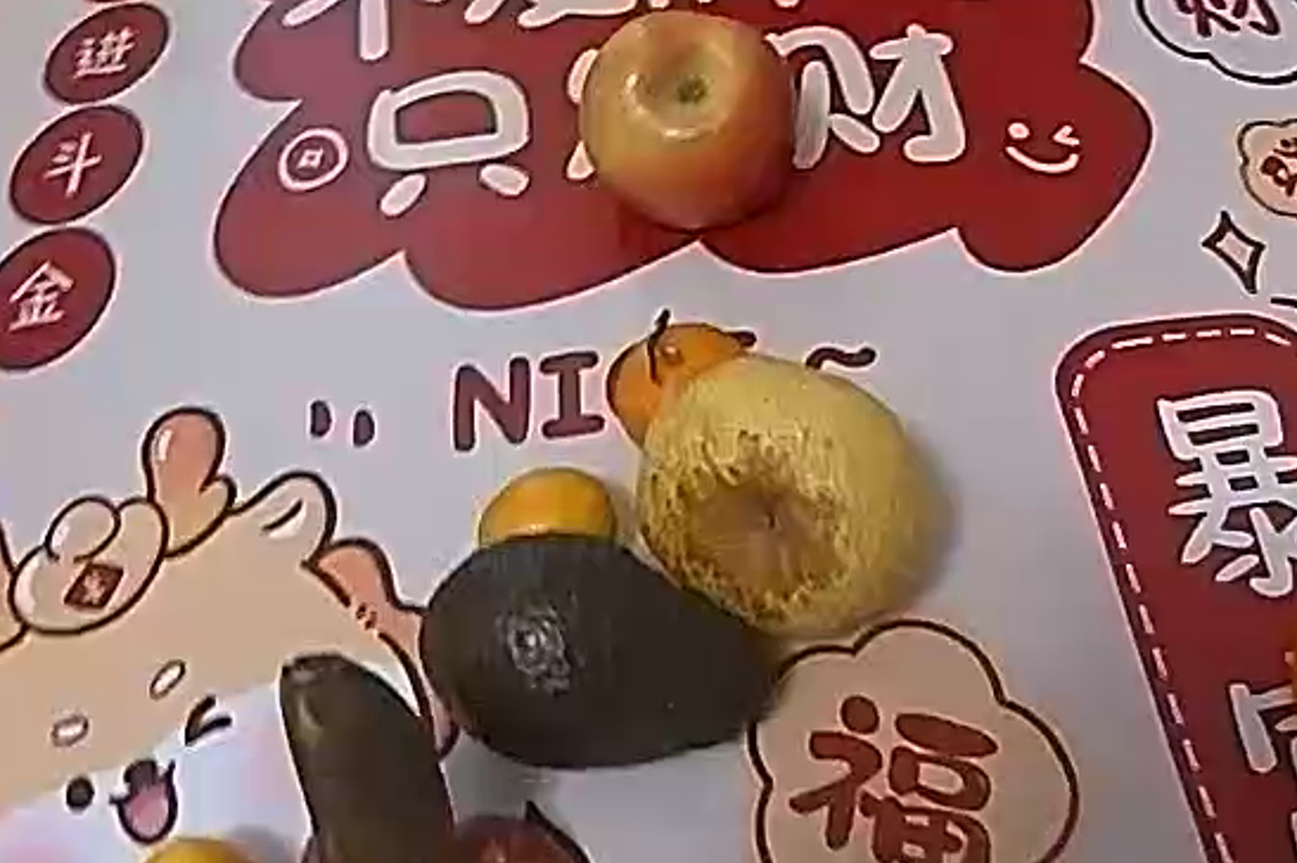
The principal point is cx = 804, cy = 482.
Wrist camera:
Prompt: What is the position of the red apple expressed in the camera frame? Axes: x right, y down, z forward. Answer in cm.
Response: (-3.7, -11.5, 42.3)

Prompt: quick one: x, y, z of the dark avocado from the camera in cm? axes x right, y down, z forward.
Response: (-4.9, 3.5, 32.6)

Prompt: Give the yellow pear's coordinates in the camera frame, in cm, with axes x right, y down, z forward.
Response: (-0.7, -0.4, 33.2)

